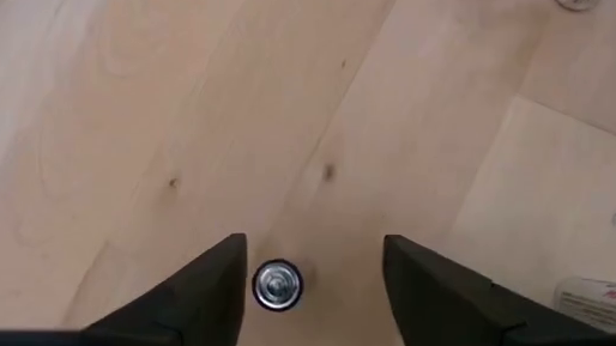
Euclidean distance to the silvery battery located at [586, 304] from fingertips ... 0.073 m.
